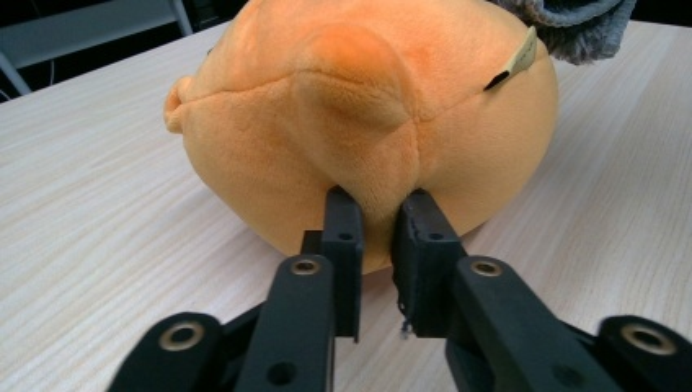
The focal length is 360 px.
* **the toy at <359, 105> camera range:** 8cm.
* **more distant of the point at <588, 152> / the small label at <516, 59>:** The point at <588, 152>.
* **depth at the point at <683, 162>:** 19cm.
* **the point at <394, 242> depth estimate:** 10cm.
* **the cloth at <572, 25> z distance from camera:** 12cm.
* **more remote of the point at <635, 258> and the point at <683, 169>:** The point at <683, 169>.
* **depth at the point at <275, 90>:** 10cm.
